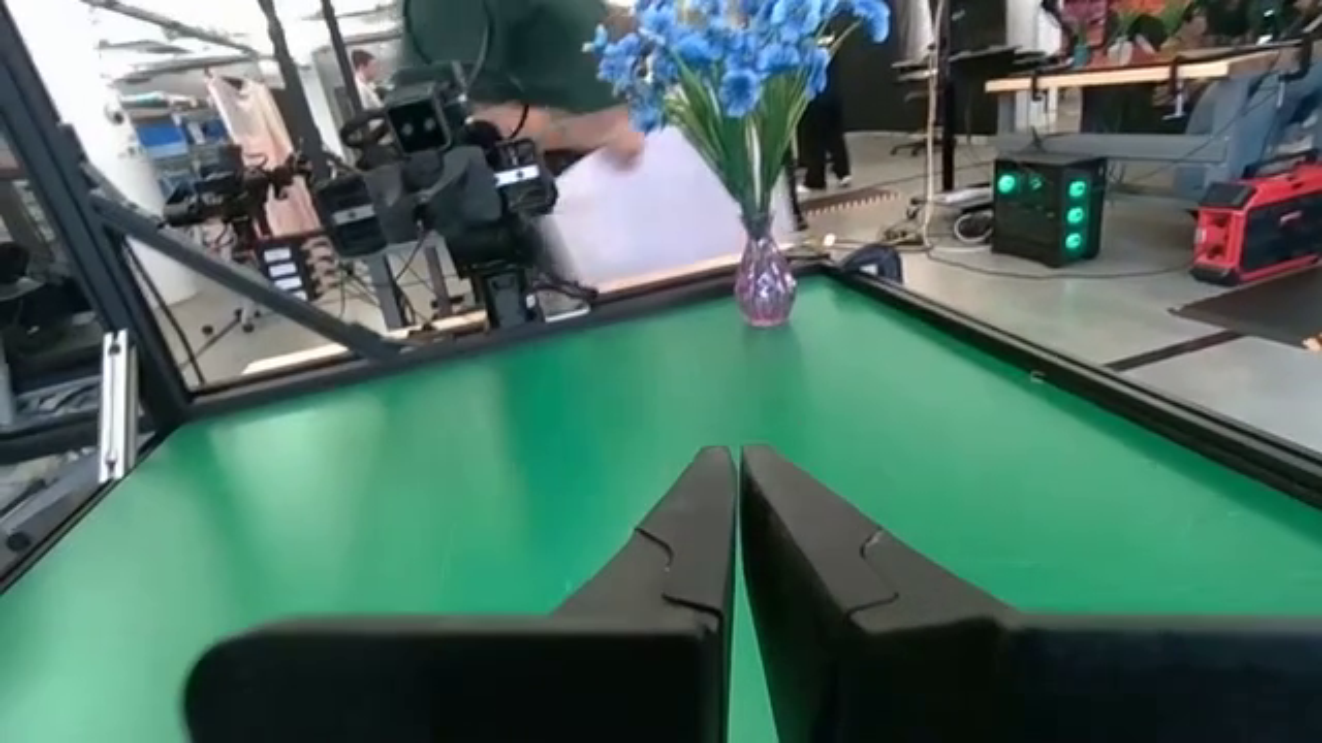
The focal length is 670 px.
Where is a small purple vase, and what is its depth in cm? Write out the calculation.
Location: (765, 279)
Opposite edges: (738, 271), (790, 271)
Apparent size = 790 - 738 = 52 px
Physical size ≈ 5.0 cm
Depth = focal length × physical size / apparent size = 670 × 5.0 / 52 = 64.4 cm
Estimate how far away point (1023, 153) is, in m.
3.168
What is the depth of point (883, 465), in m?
0.399
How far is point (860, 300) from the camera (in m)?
0.698
